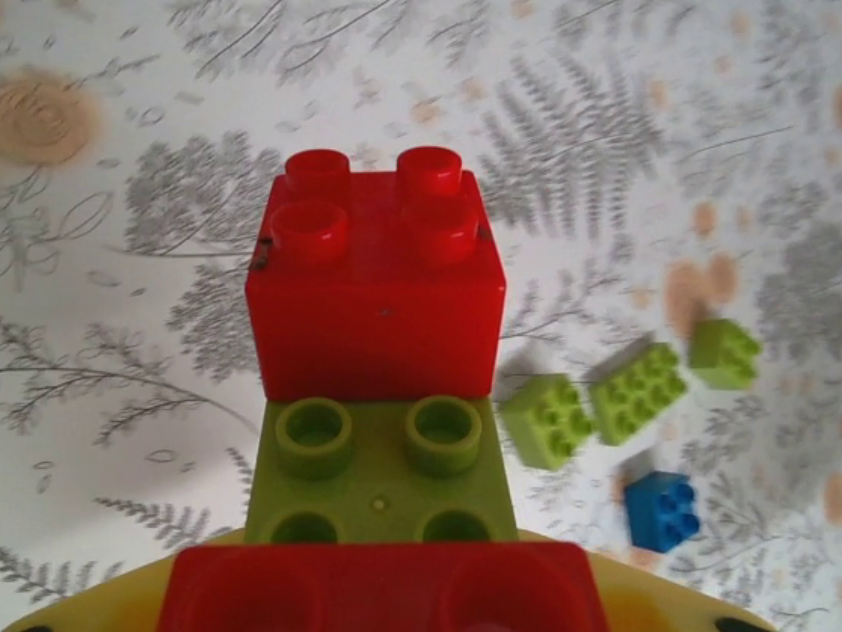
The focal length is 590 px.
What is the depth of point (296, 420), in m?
0.080
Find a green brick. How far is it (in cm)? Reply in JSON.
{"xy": [381, 471], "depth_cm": 7.8}
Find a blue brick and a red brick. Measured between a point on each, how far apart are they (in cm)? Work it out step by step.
Blue brick: at (663, 509), depth: about 28.9 cm
Red brick: at (381, 622), depth: about 5.3 cm
Difference in the image plane: about 15.5 cm
Depth difference = 28.9 - 5.3 = 23.6 cm
Straight-line distance = sqrt(difference in the image plane^2 + depth difference^2) = sqrt(15.5^2 + 23.6^2) = 28.2 cm
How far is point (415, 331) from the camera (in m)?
0.078
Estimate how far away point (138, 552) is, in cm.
18.6
